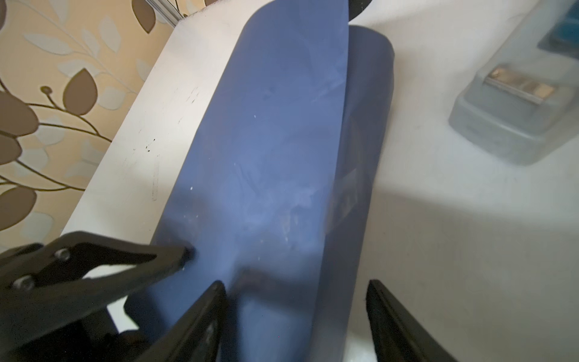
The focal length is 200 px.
| lateral correction for the paper at <275, 125> | left |
| required vertical gripper shift to the paper at <275, 125>, wrist frame (centimeters; positive means down) | -5.9 |
| distance from camera to the paper at <275, 125> (centimeters) | 11.7 |
